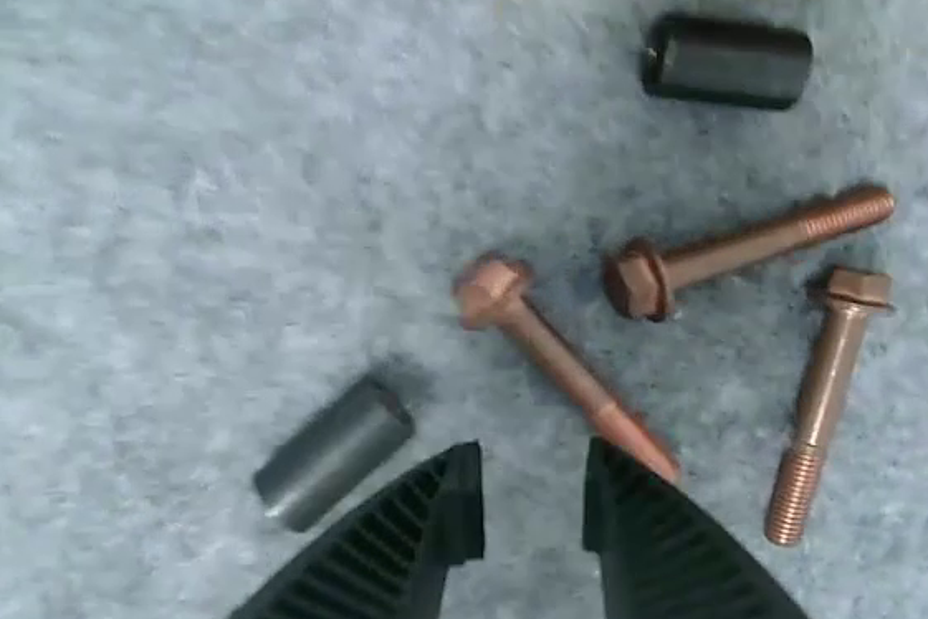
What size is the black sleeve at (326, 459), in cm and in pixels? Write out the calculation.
Actual span ≈ 3.7 cm
Endpoints: (265, 512), (398, 397)
Apparent span = √((398 − 265)² + (512 − 397)²) = 176 px
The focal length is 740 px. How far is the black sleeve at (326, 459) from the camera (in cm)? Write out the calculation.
Depth = focal length × actual span / apparent span = 740 × 3.7 / 176 = 15.6 cm
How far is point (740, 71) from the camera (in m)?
0.17
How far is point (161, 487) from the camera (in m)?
0.17
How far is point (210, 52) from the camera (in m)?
0.16
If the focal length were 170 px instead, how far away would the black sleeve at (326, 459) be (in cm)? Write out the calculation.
Depth = focal length × actual span / apparent span = 170 × 3.7 / 176 = 3.6 cm
